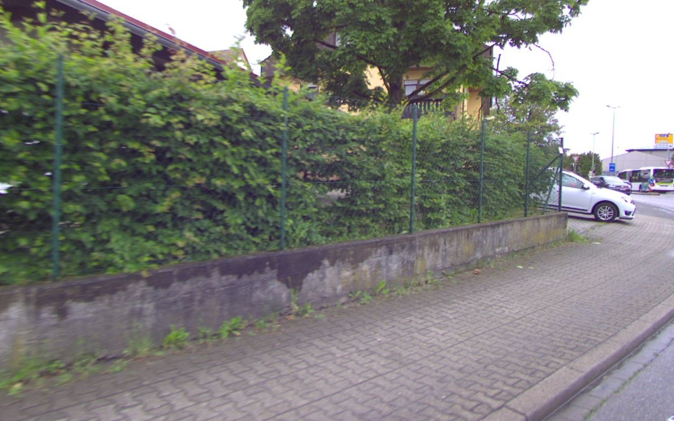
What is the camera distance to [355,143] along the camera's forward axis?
5886mm

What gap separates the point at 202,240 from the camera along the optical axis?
4538 mm

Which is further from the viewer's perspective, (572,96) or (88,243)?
(572,96)

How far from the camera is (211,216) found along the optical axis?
4.78 metres

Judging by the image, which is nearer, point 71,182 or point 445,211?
point 71,182

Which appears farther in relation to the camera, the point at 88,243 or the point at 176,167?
the point at 176,167

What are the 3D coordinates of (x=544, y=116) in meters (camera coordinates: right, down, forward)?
(20.15, -8.92, 49.73)

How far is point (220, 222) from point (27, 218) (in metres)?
1.70

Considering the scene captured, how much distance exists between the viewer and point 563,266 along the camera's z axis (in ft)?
26.8

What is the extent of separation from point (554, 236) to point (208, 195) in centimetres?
789

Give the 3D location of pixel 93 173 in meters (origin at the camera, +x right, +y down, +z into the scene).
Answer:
(-1.93, -0.28, 3.71)

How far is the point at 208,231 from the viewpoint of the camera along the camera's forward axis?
4.67 m

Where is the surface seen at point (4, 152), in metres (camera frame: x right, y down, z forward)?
(-2.36, -0.39, 3.25)

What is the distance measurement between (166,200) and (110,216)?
50cm

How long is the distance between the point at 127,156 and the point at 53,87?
2.60 feet

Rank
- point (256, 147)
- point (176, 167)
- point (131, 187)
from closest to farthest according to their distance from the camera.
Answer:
point (131, 187) < point (176, 167) < point (256, 147)

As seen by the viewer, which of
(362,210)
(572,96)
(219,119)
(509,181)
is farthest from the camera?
(572,96)

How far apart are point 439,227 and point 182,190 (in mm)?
3807

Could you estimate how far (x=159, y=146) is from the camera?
412 cm

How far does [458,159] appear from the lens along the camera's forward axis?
26.4ft

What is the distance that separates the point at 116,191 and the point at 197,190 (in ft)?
2.45

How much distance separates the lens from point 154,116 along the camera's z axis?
12.8 ft

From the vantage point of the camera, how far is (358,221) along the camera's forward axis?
606 cm
